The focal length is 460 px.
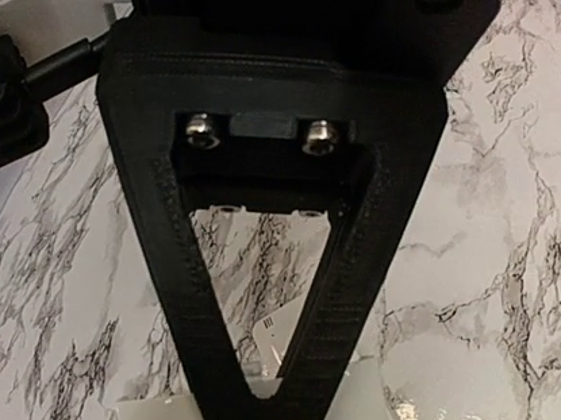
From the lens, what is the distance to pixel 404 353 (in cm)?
25.5

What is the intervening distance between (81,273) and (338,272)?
39.4 centimetres

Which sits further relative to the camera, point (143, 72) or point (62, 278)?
point (62, 278)

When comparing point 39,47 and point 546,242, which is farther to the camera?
point 546,242

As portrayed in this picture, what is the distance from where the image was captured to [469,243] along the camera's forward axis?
0.27 metres

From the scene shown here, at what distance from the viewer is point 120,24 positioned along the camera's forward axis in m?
0.07

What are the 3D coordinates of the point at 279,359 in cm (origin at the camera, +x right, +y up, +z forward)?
(-0.1, -9.7, 28.6)

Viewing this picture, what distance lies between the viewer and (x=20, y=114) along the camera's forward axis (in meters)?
0.09

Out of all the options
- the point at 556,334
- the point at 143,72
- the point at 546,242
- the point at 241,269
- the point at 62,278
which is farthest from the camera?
the point at 62,278

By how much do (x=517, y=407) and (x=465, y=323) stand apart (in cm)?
5.9

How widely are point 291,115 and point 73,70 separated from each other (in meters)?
0.06

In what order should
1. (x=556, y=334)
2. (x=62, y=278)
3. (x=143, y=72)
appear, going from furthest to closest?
(x=62, y=278), (x=556, y=334), (x=143, y=72)

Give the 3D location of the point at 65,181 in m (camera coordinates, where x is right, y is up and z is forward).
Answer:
(-0.256, 0.035, 0.504)

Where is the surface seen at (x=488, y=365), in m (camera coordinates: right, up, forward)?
(0.118, -0.087, 0.230)

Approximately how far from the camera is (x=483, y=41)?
0.34m

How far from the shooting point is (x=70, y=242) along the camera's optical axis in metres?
0.44

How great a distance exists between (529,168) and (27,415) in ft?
1.54

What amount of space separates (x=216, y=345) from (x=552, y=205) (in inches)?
10.22

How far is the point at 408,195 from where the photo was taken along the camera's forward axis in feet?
0.26

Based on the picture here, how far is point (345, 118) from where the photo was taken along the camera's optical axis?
77mm

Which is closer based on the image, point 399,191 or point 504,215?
point 399,191

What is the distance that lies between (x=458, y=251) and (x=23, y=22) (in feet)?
0.85

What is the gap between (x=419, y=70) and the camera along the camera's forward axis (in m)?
0.08
